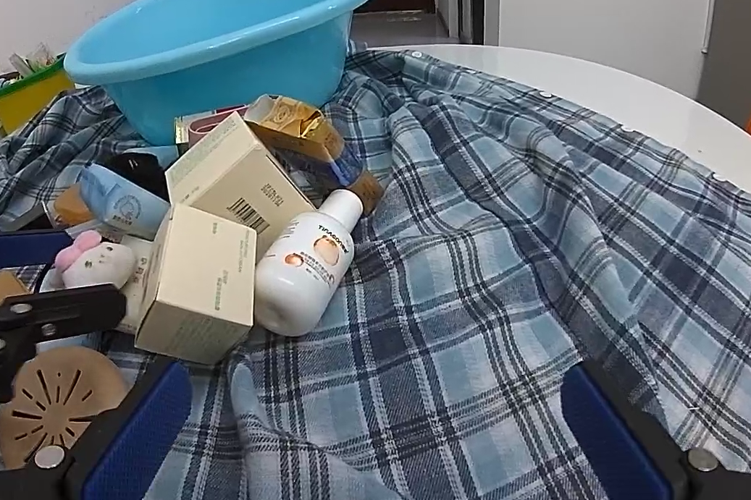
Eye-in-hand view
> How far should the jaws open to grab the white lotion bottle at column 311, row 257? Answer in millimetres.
37 millimetres
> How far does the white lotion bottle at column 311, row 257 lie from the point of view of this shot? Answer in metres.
It's about 0.204 metres away.
